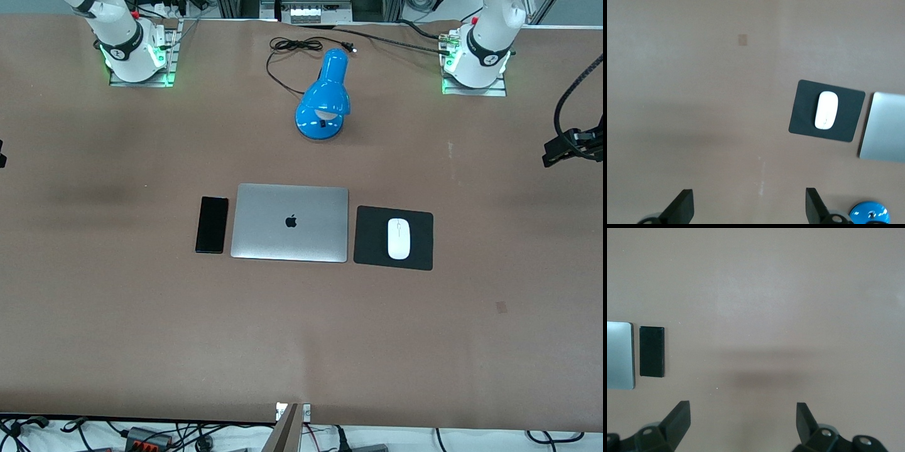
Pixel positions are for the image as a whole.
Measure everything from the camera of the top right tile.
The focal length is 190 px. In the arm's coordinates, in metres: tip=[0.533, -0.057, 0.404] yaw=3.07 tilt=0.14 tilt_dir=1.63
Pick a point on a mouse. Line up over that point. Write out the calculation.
Mouse: pixel (827, 110)
Where the gripper would land: (756, 109)
Gap right in the image ≈ 0.206 m
Gap up in the image ≈ -0.004 m
Image right, in the arm's axes = (cos(yaw), sin(yaw)) = (cos(3.07), sin(3.07)) = (-0.997, 0.072)
Image up, in the arm's axes = (-sin(yaw), cos(yaw)) = (-0.072, -0.997)
Move = gap right * image right + gap up * image up = 0.206 * (-0.997, 0.072) + (-0.004) * (-0.072, -0.997) = (-0.205, 0.019) m
New position = tip + move = (0.533, -0.057) + (-0.205, 0.019) = (0.328, -0.038) m
Distance to move = sqrt((-0.205)^2 + 0.019^2) = 0.206 m
Already lined up (within 0.02 m)? 0.206 >= 0.02, so no
